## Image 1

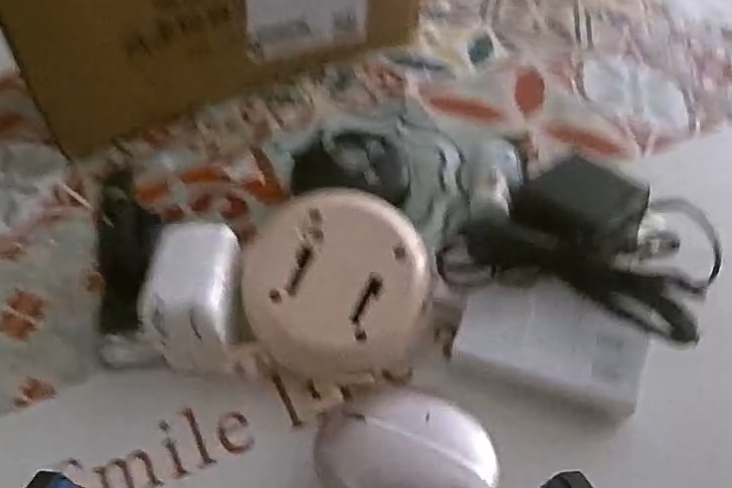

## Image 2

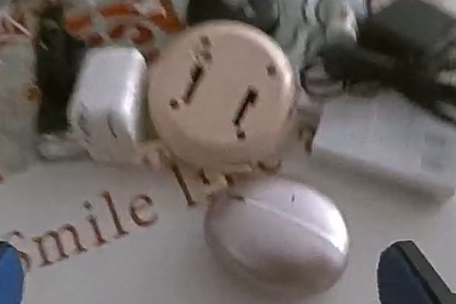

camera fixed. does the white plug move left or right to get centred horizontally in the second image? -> right
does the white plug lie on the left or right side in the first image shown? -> left
